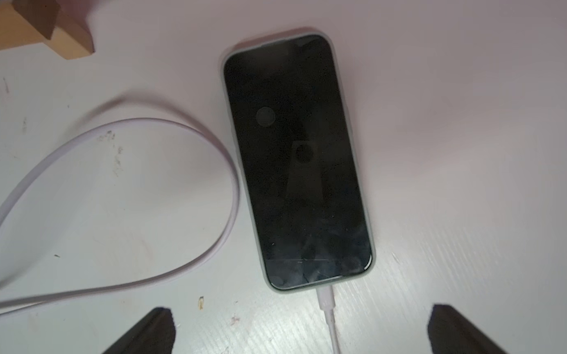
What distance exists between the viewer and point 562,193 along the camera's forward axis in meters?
0.174

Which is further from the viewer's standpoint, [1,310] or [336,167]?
[1,310]

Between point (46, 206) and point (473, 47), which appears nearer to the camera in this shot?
point (473, 47)

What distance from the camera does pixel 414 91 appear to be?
17.8 centimetres

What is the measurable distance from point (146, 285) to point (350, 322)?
0.140 metres

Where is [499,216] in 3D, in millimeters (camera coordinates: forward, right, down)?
(178, 144, 24)

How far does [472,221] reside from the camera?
0.179 metres

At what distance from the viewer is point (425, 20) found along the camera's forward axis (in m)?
0.175

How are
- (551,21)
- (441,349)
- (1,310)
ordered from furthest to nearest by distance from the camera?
(1,310)
(551,21)
(441,349)

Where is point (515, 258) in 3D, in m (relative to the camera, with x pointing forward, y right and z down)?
(0.178, 0.156, 0.051)

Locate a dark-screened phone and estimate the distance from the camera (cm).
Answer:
(296, 159), 17.7 cm

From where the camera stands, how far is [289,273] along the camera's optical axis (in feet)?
0.594

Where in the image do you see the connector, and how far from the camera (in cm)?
[324,297], 18.9 cm

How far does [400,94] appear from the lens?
179mm

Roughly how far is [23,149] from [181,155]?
0.356ft

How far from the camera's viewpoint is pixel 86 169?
195mm

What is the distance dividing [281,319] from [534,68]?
0.230 metres

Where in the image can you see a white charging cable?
(334, 346)

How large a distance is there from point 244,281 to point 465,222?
0.153 meters

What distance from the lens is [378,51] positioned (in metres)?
0.178
